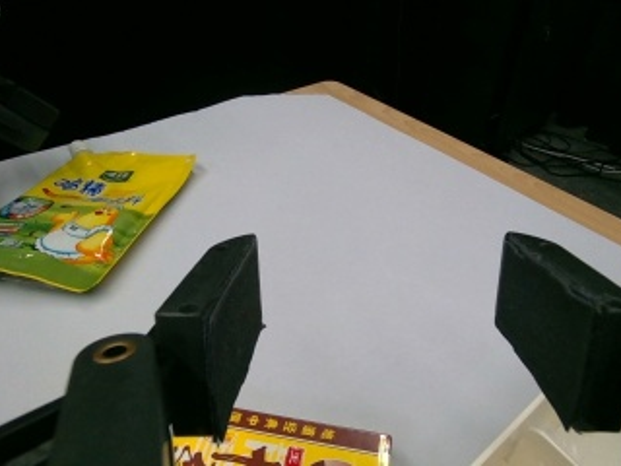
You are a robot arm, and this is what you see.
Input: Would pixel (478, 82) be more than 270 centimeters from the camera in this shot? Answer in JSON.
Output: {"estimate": false}
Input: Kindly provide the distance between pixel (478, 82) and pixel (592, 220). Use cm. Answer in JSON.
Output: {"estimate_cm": 124.8}
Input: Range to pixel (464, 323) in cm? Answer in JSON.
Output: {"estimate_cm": 31.5}
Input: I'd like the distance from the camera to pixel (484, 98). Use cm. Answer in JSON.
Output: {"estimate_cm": 152.8}
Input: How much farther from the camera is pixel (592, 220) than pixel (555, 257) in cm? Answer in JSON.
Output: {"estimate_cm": 33.9}
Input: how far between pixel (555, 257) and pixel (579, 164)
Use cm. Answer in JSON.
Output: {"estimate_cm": 203.4}
